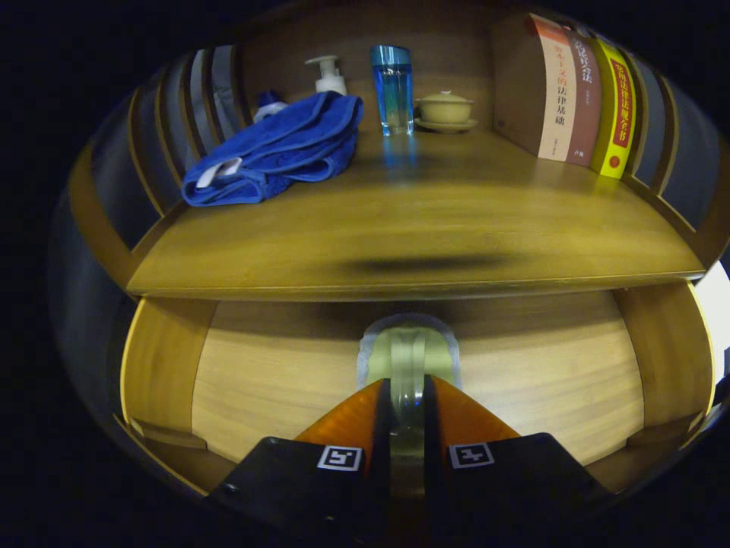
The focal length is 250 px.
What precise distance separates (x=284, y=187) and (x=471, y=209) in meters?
0.15

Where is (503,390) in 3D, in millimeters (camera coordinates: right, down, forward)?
(106, 107, 155)

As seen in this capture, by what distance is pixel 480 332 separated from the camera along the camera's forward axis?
193mm

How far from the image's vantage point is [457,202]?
14.7cm

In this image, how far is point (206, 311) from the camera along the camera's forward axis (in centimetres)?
26.2

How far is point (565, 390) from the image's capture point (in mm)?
136

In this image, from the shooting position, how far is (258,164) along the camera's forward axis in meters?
0.18

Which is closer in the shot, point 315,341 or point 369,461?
point 369,461

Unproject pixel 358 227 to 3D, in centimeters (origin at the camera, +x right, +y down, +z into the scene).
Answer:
(-0.4, -3.2, 14.5)

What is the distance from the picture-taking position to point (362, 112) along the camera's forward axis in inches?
9.65

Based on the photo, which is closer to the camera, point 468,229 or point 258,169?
point 468,229

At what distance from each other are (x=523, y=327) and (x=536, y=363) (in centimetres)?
4.1

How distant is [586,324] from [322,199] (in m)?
0.28

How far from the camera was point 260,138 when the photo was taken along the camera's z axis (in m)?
0.18

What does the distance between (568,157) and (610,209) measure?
0.12m

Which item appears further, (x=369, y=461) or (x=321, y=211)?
(x=321, y=211)

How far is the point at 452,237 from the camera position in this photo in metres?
0.12
